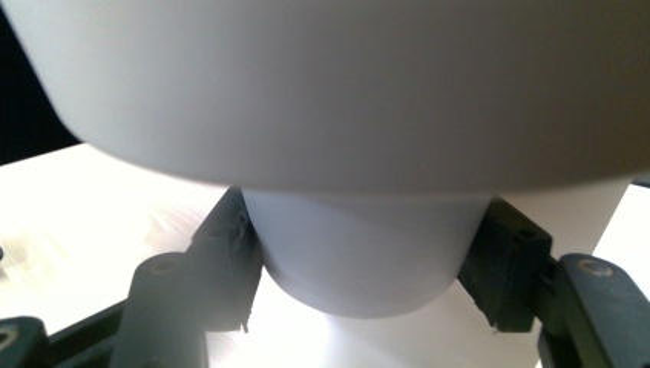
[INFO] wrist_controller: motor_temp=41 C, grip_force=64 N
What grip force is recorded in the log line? 64 N
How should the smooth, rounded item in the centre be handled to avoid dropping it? Hold it steadily from both sides
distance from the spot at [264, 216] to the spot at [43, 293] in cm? about 26.2 centimetres
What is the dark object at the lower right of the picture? A gripper finger
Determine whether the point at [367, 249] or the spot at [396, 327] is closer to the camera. the point at [367, 249]
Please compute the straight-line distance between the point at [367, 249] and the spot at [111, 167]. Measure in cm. about 44.2 centimetres
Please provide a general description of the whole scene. A close-up view shows a smooth, pale, rounded object filling the upper part of the picture, with a narrower rounded part below it. Dark mechanical fingers are positioned on either side of the narrower part. The background is mostly a bright, pale surface, with a dark area at the upper left.
